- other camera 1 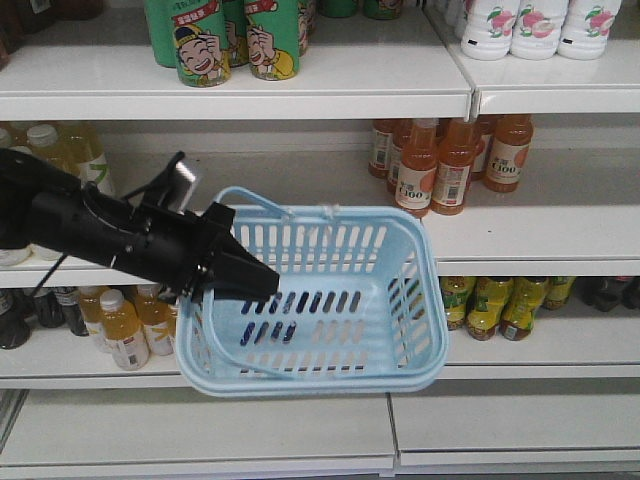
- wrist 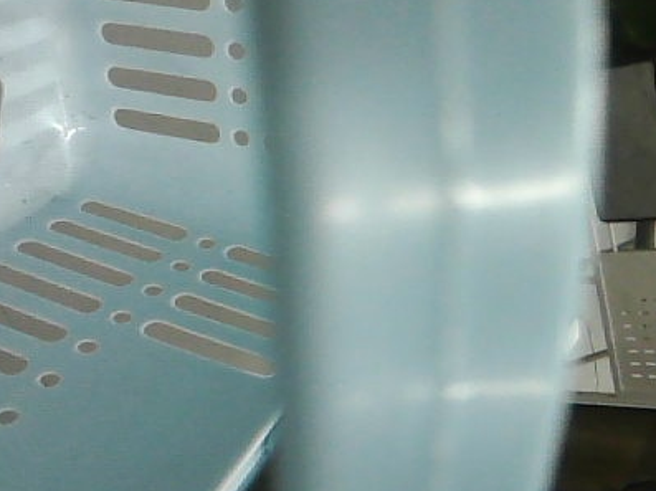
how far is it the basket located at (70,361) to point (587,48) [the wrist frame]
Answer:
23 cm.
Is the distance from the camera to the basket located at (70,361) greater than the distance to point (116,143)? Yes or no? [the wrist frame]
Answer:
No.
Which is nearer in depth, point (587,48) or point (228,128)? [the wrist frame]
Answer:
Point (587,48).
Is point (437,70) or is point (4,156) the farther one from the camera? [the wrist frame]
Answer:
Point (4,156).
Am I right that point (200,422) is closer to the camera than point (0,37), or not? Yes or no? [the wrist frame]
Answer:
Yes.
